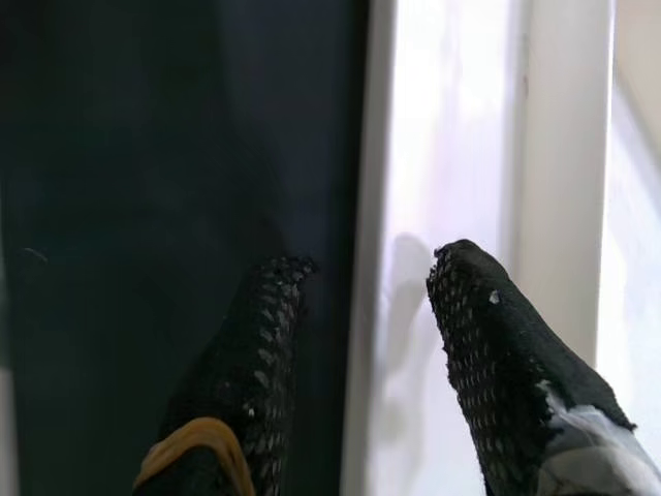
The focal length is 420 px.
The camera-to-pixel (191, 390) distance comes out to 6.1 cm.
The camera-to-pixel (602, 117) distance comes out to 12.9 cm.
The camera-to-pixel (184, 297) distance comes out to 12.2 cm.
